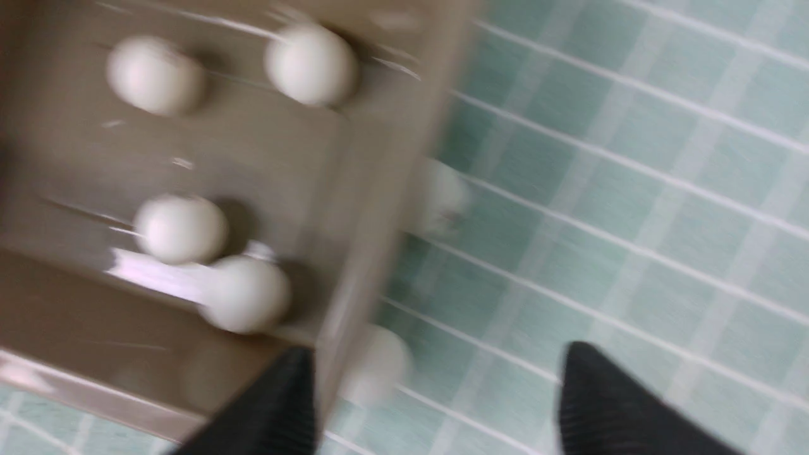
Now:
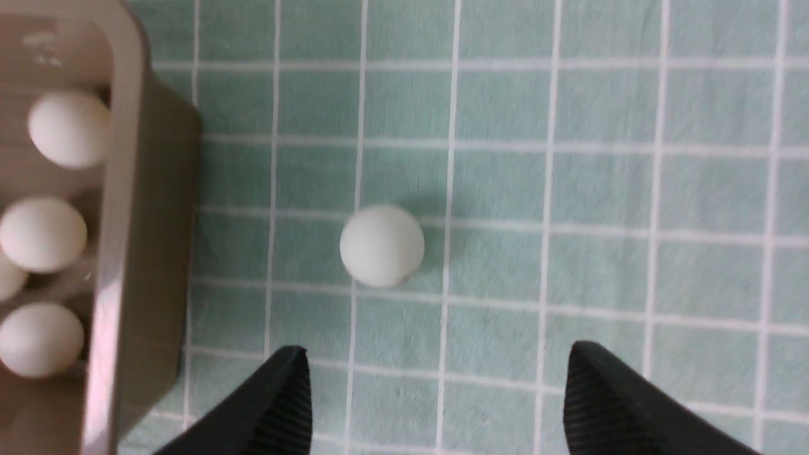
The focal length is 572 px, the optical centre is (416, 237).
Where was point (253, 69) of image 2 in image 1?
[570, 150]
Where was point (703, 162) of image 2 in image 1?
out of view
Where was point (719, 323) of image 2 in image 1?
out of view
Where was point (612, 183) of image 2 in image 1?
out of view
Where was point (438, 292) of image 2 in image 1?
hidden
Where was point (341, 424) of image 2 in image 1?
out of view
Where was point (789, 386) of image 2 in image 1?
out of view
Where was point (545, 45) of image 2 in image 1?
out of view
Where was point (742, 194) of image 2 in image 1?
out of view
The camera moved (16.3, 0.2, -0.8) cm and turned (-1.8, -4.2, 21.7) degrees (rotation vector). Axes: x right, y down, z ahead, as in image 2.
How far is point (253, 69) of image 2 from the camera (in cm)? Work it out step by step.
In image 1: (570, 150)
Lens distortion: small
Corrected for the turn = (570, 150) rotated by (1.8, 4.2, -21.7) degrees = (568, 70)
Shift in x = 568 - 253 = 315 px
Pixels from centre = 568 - 416 = 152 px
Depth = (focal length * move right - pixels from centre * move ahead) / shift = (572 * 16.3 - 152 * (-0.8)) / 315 = (9323.6 - (-121.6)) / 315 = 9445.2 / 315 = 30.0 cm
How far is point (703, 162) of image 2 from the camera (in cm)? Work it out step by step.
In image 1: out of view, so can't triangulate
Depth ≈ 25.5 cm
